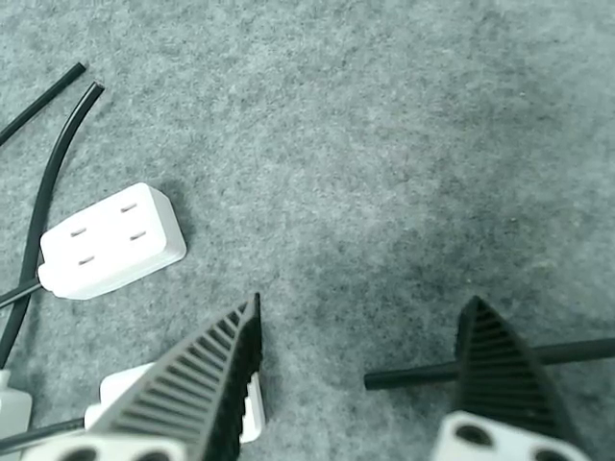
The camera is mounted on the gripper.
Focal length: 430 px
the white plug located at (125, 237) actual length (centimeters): 5.7
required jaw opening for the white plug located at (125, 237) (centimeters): 3.3
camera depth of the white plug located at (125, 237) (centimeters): 16.0
